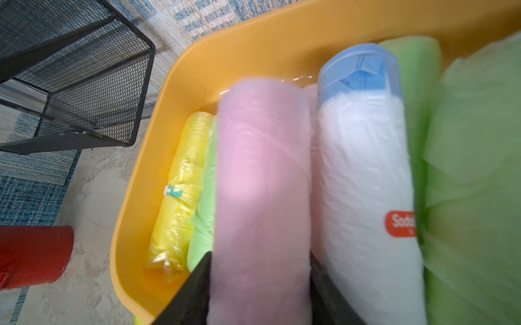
Query: In the gripper's camera frame: up or down to point at the white roll at <363, 168>? Tell me briefly.
Result: Up, toward the white roll at <363, 168>.
Query: How far forward until the jaws are level with the white roll at <363, 168>? Tell me briefly.
Result: Around 11 mm to go.
Query: How far am I from the yellow roll at <180, 191>, measured at the fingertips? Tell me briefly.
Result: approx 118 mm
Query: To grab the white roll at <363, 168>, do I steer left or right? Tell me briefly.
Result: My answer: right.
